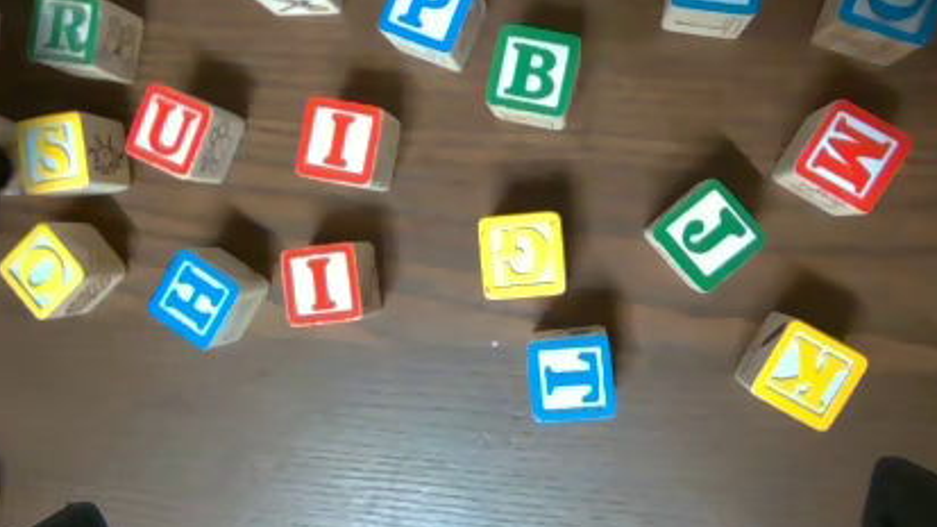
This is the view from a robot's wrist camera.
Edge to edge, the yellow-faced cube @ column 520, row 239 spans 3 cm.
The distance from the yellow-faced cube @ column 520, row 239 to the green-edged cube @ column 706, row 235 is 7 cm.
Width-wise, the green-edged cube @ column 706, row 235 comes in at 3 cm.
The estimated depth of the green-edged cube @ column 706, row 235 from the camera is 26 cm.
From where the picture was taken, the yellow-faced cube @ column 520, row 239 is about 27 cm away.
